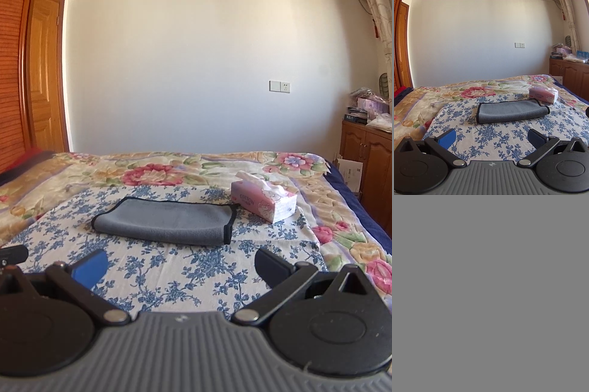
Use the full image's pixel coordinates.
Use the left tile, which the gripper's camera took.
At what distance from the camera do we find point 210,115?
1.676 metres

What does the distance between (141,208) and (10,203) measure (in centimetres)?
51.1

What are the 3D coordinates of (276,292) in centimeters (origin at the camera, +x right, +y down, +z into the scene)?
(2.8, 3.3, 6.7)

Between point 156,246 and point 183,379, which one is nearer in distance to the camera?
point 183,379

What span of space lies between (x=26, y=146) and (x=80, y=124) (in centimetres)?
106.0

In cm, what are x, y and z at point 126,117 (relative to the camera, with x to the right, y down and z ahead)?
(-58.7, -68.0, 176.2)

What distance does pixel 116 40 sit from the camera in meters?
1.482

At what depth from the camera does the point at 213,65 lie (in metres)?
1.511

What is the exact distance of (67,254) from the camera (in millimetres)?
367

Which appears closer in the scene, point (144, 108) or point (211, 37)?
point (211, 37)

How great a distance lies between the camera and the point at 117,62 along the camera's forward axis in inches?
61.72

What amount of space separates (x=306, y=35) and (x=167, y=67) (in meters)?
1.183

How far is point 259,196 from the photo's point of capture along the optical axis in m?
0.499

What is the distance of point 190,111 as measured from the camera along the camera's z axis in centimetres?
168.1

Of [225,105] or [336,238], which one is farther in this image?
[225,105]

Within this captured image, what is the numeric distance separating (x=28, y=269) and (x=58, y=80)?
198.9 centimetres

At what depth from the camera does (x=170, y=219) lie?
0.492 meters

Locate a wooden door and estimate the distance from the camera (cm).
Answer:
(42, 84), 139.4 cm
